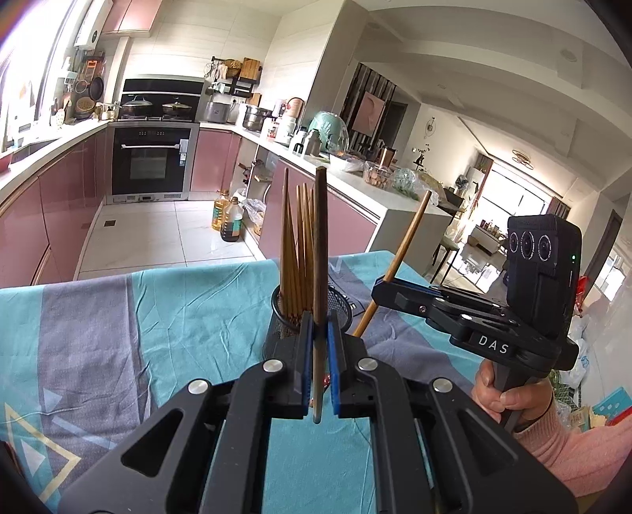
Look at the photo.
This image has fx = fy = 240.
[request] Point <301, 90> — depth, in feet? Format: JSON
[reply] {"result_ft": 5.3}
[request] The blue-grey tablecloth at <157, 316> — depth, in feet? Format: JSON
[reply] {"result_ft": 0.9}
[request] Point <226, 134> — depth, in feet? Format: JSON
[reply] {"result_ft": 6.5}
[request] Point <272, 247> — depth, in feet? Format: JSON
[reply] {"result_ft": 4.9}
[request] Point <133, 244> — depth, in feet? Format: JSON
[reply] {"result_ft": 4.5}
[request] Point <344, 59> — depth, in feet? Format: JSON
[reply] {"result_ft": 4.8}
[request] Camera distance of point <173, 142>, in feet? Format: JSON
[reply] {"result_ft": 5.7}
